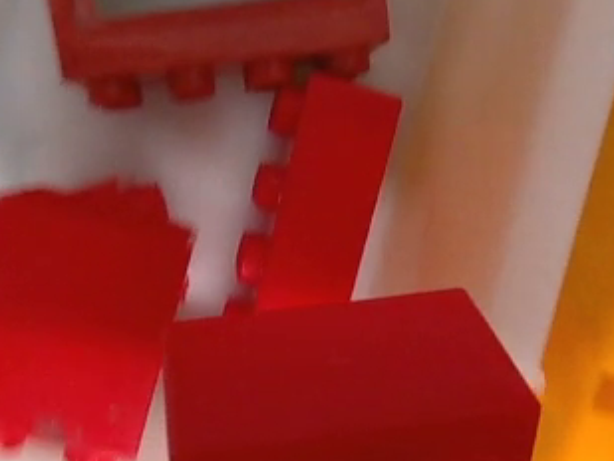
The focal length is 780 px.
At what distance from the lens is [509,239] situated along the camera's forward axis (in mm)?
116

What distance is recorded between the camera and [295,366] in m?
0.070

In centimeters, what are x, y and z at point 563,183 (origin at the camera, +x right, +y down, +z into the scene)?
(3.8, -0.7, 11.6)

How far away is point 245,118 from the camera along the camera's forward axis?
0.606ft

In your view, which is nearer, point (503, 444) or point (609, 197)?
point (503, 444)

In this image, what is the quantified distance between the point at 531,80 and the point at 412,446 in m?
0.076

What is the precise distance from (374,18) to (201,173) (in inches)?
2.21

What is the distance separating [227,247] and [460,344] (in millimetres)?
120

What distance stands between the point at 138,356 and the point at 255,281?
0.134 ft

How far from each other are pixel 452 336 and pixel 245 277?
9.2 centimetres

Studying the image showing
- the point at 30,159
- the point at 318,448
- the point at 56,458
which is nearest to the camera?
the point at 318,448

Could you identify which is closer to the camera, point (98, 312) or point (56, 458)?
point (98, 312)

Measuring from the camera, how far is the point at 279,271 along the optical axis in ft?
0.514

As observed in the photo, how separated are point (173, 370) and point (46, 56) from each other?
12.8 centimetres

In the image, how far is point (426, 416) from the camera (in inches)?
2.49

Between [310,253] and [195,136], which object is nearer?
[310,253]

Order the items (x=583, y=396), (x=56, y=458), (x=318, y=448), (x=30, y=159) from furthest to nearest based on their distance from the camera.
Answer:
1. (x=30, y=159)
2. (x=56, y=458)
3. (x=583, y=396)
4. (x=318, y=448)

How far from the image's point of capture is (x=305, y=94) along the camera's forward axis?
15.8cm

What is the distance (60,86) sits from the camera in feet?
0.591

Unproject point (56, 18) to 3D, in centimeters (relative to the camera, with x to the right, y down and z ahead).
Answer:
(-4.6, -3.8, 14.8)

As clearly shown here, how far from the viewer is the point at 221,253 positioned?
7.35 inches

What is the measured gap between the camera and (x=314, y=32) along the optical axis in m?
0.153

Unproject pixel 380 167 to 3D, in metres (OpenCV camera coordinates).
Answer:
(0.015, -0.012, 0.157)
